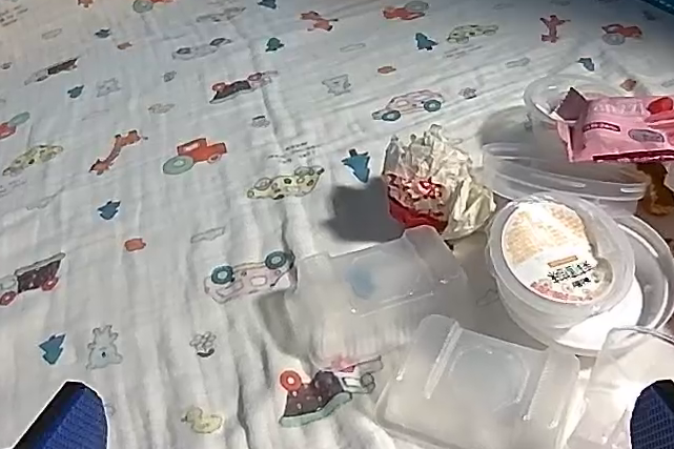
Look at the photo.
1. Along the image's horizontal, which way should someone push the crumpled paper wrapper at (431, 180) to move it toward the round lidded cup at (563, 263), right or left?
right
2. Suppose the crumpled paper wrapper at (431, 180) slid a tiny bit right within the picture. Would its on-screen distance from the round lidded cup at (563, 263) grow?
no
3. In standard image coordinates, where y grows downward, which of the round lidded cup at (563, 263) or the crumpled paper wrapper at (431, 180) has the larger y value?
the round lidded cup
